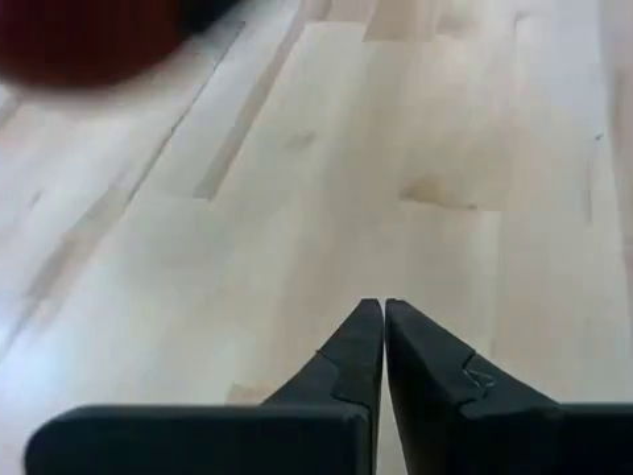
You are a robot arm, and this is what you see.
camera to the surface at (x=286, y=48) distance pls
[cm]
27.5 cm

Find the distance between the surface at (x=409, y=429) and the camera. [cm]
7.9 cm

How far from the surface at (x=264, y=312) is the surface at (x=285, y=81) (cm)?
14.8 cm

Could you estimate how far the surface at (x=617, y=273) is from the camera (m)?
0.151 m

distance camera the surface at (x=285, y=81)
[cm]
25.5 cm

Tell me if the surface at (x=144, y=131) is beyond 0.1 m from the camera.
yes

